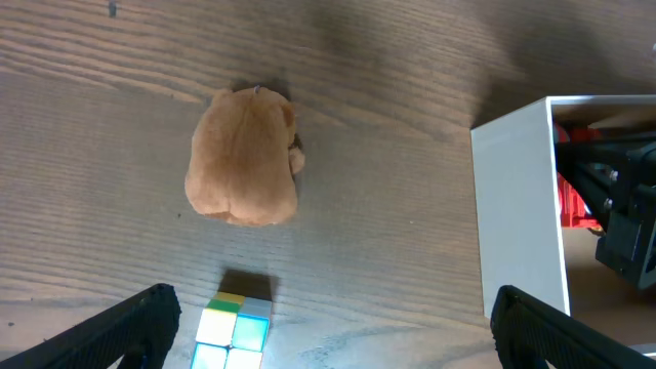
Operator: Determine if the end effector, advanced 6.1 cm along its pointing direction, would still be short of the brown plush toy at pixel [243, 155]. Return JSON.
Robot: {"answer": true}
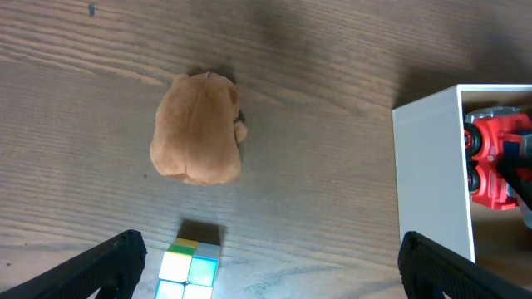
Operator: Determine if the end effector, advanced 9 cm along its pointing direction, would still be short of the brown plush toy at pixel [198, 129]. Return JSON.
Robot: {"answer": true}
